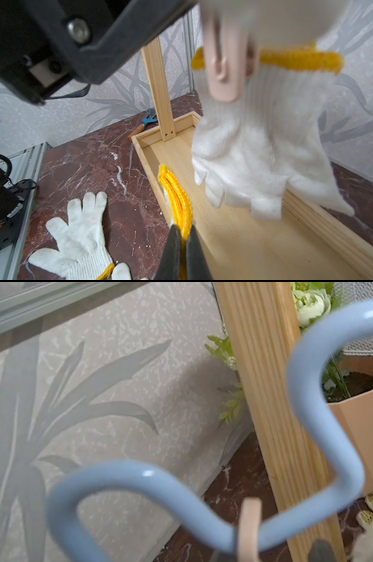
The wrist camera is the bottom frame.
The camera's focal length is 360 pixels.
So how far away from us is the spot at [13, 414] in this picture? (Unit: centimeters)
48.3 cm
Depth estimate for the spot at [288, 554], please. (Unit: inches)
19.2 in
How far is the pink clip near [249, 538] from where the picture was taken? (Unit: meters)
0.072 m
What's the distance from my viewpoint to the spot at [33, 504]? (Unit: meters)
0.518 m
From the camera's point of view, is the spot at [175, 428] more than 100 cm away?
no
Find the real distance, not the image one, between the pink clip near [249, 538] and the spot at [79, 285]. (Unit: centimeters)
46.2 cm
